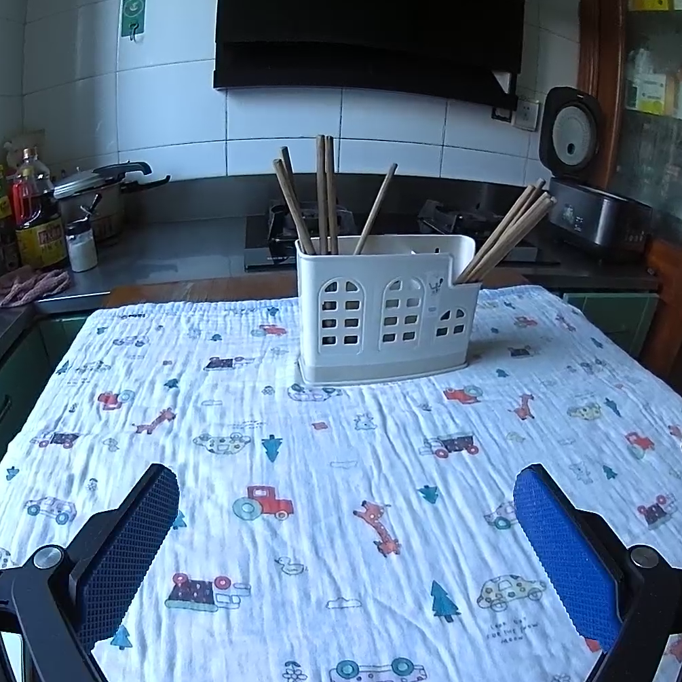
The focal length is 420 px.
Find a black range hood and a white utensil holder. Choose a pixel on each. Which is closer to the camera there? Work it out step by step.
Black range hood: at (404, 2), depth ≈ 84.1 cm
White utensil holder: at (385, 311), depth ≈ 41.3 cm
Depths: 41.3 < 84.1
Closer to the camera: white utensil holder
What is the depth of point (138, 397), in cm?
40.9
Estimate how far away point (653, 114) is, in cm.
90.0
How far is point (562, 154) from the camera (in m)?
1.084
